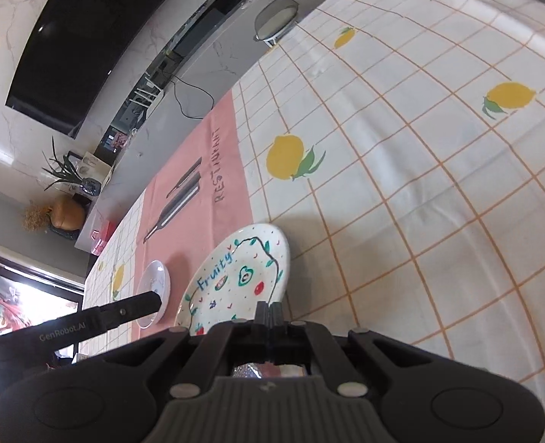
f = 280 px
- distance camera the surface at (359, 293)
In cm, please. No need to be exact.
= 18
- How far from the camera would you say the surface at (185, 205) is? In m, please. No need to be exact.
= 0.41
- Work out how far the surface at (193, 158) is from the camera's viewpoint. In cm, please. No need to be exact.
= 46
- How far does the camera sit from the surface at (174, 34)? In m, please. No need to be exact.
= 1.42
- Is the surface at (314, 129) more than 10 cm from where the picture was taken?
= Yes
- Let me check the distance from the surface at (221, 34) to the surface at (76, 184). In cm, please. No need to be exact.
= 165
